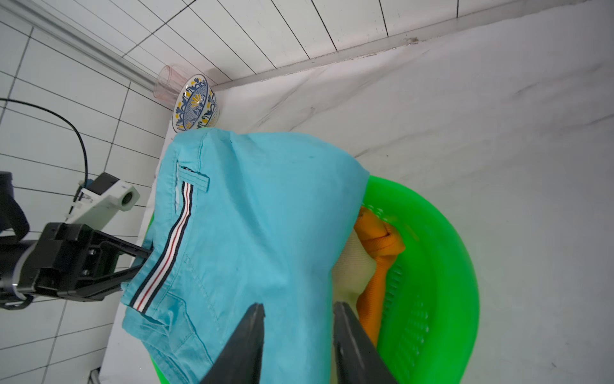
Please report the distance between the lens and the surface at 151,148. 0.605m
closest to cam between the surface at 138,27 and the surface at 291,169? the surface at 291,169
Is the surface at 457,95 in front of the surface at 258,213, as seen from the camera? no
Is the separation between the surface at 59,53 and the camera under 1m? yes
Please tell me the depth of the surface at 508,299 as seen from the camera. 0.167m
